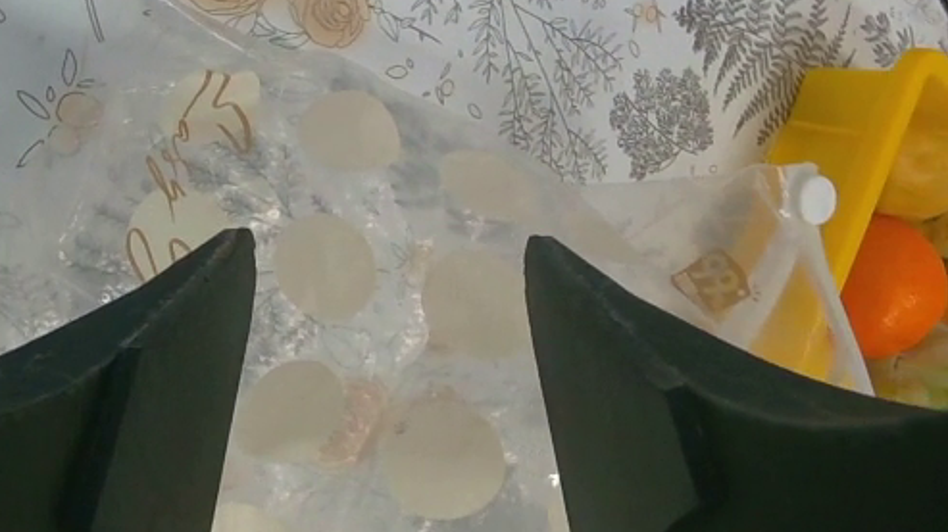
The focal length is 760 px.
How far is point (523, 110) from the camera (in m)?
0.308
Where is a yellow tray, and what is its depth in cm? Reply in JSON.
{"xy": [852, 114], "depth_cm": 36.8}
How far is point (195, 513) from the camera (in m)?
0.106
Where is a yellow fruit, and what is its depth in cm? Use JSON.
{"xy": [933, 169], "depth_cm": 37.5}
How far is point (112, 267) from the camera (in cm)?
23.6
